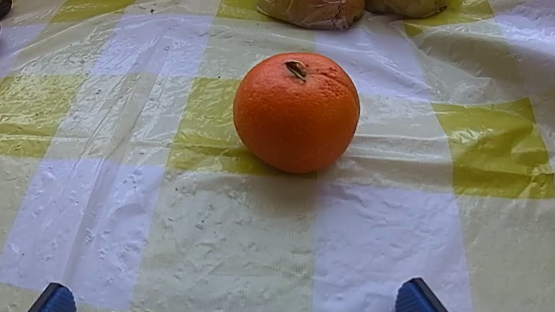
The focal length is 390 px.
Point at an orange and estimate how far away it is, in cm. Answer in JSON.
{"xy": [295, 112], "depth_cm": 12.1}
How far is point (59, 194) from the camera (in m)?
0.139
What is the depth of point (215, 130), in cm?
15.7
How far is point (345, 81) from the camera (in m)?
0.125
